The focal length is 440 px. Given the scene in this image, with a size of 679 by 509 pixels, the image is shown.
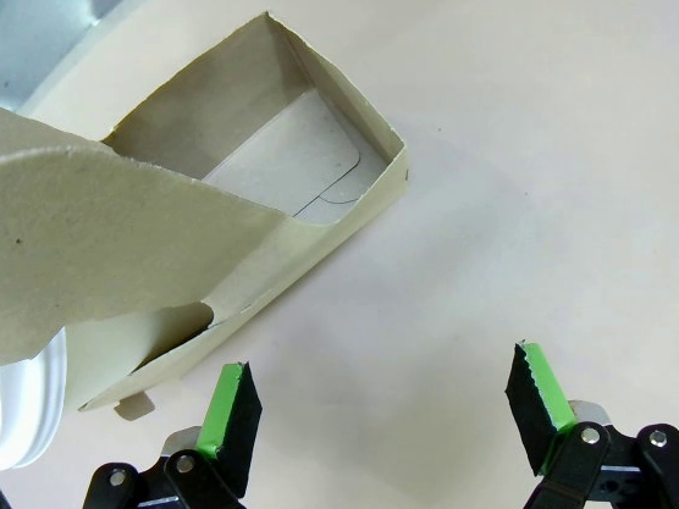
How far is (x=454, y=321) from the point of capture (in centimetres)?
23.0

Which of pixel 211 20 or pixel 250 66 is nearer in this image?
pixel 250 66

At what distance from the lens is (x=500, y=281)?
22.7 cm

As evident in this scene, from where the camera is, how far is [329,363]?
24.1 cm

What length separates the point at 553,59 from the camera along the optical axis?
0.739 feet

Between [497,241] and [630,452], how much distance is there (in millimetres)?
159

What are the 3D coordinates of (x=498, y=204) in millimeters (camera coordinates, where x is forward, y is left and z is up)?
(229, -86, 27)

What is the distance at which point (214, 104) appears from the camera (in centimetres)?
20.3

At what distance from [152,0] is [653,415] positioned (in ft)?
1.454

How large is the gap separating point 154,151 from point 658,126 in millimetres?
286

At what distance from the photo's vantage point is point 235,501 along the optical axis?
7.9 cm

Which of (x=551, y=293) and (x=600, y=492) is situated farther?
(x=551, y=293)

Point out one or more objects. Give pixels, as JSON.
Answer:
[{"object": "brown carrier", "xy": [335, 243]}]

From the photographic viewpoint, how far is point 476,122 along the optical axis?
0.233 metres

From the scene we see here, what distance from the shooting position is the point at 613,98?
0.217 m

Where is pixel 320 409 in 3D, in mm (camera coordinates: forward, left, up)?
(241, 11, -88)

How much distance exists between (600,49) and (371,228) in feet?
0.601

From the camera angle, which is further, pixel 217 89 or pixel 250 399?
pixel 217 89
